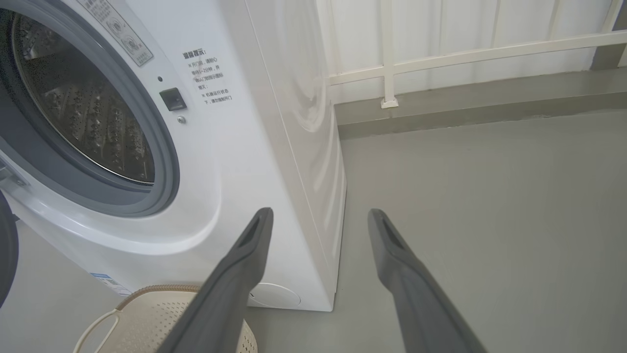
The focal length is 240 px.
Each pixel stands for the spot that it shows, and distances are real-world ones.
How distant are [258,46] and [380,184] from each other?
605mm

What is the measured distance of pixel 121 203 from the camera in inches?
15.36

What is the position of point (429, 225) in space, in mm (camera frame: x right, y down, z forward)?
(292, 115, 586)

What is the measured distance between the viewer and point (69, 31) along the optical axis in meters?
0.213

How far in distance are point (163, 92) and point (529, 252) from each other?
0.683m

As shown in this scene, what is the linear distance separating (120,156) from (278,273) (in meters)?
0.429

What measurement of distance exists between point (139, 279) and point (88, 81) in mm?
437

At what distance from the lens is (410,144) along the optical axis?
869 mm

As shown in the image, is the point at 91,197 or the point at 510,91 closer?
the point at 91,197

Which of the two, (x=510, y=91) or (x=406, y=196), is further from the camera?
(x=510, y=91)

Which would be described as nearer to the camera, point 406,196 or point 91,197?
point 91,197

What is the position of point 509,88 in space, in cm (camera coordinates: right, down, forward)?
(74.8, -34.0, 87.4)

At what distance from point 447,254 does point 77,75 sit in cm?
84.9

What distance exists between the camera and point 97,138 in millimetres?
487

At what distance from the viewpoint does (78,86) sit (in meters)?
0.460

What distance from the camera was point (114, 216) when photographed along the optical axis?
407 millimetres

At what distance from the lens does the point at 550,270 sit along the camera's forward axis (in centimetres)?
43.7

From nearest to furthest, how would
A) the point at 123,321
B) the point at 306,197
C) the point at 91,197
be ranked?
1. the point at 306,197
2. the point at 91,197
3. the point at 123,321

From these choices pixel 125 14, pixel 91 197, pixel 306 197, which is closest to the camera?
pixel 125 14

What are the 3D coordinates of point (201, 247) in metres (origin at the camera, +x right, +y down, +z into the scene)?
(-0.174, 0.110, 0.382)

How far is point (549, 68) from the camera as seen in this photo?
864mm

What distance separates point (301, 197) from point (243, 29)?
197 mm

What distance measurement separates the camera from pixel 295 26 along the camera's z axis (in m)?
0.335
